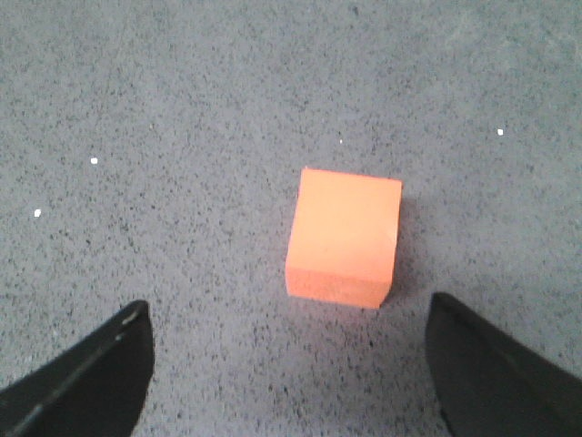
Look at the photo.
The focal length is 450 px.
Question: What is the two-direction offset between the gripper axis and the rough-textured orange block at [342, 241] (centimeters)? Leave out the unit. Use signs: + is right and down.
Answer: 2.6, 3.4

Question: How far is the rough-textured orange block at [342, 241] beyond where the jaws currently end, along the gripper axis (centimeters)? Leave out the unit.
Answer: 12.8

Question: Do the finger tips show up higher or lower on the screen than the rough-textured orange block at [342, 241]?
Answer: lower

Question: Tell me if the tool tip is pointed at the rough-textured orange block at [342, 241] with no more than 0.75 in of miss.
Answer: no

